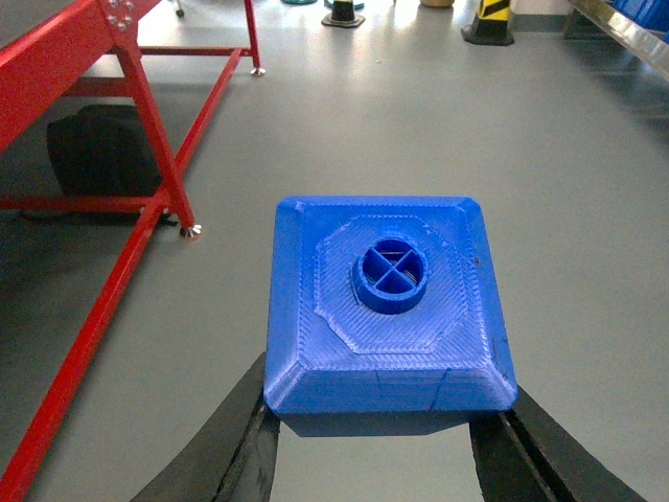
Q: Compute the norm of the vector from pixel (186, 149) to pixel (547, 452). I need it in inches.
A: Approximately 71.5 inches.
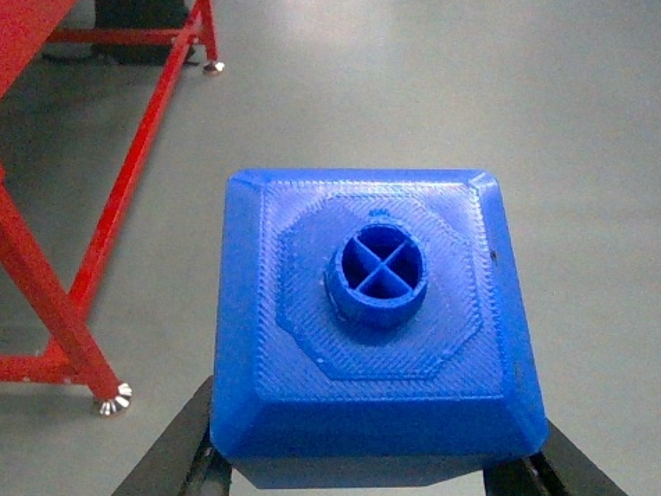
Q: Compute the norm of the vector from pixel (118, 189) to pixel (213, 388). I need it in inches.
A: Approximately 56.7 inches.
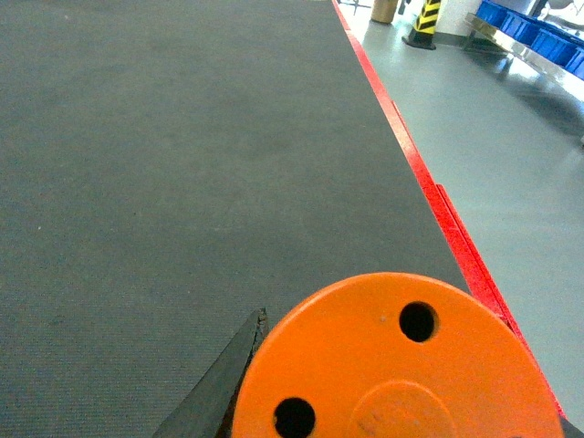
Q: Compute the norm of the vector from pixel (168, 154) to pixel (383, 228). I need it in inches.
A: Approximately 11.2 inches.
